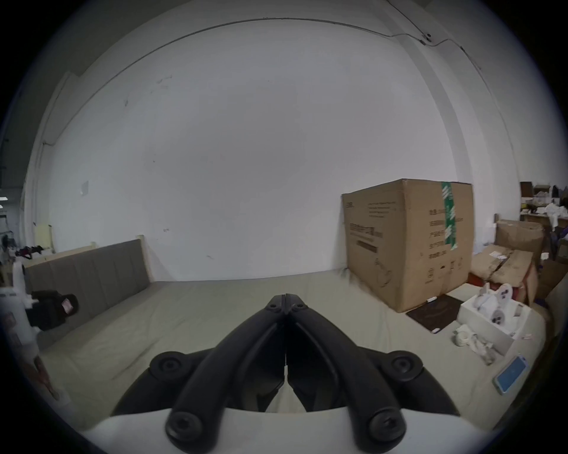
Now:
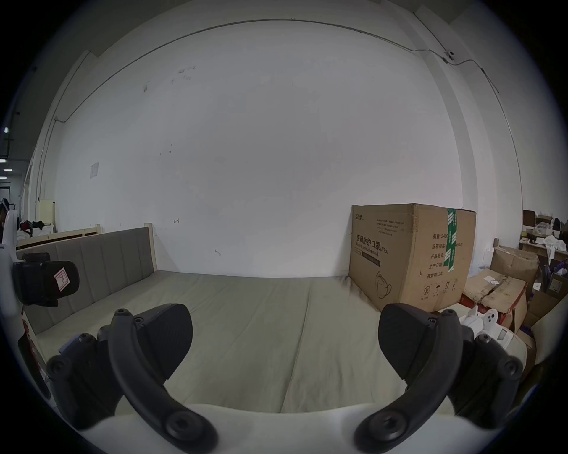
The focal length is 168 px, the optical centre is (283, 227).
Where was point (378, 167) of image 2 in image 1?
[365, 152]
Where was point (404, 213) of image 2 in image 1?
[394, 191]
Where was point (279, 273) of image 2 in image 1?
[274, 272]
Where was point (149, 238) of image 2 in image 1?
[142, 250]
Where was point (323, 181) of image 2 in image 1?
[309, 172]
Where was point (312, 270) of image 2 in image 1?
[308, 266]
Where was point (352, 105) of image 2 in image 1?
[331, 94]
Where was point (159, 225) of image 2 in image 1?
[151, 236]
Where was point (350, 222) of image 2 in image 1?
[342, 211]
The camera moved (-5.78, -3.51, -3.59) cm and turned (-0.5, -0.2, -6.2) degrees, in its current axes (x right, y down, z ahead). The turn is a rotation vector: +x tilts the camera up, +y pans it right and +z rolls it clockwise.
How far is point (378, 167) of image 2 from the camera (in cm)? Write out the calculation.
Same point in image 1: (365, 152)
Lens distortion: too large to triangulate
Depth by eye ≈ 106.9 cm
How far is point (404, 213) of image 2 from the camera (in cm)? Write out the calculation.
Same point in image 1: (394, 191)
Lens distortion: too large to triangulate
Depth by eye ≈ 54.8 cm
